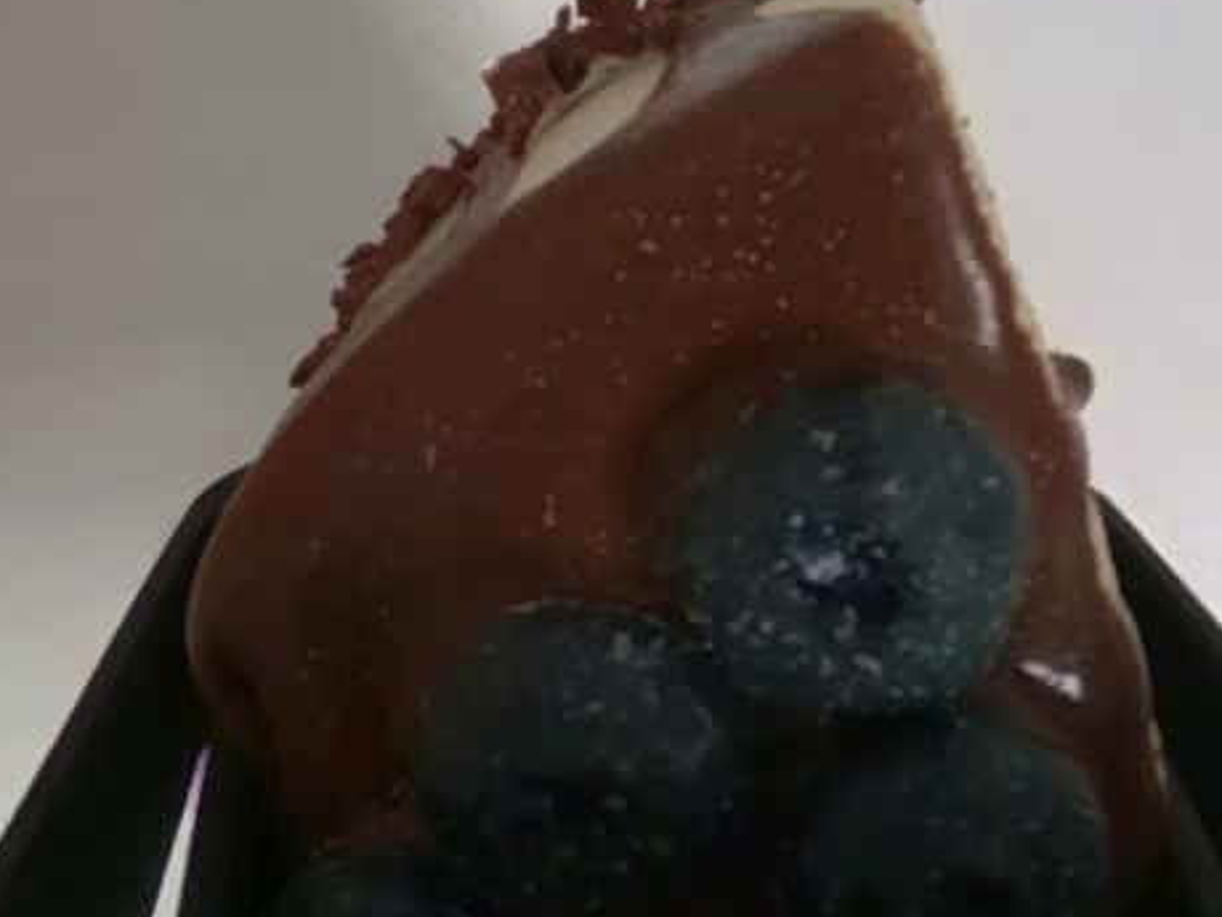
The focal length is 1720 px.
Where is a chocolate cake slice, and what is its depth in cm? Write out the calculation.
Pixel: (670, 673)
Edge pixels: (250, 756), (1111, 591)
Size in the image = √((1111 − 250)² + (756 − 591)²) = 877 px
Physical size ≈ 5.1 cm
Depth = focal length × physical size / size in the image = 1720 × 5.1 / 877 = 10.0 cm
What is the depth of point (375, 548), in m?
0.098
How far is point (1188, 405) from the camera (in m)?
0.199
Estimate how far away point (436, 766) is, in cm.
9.4
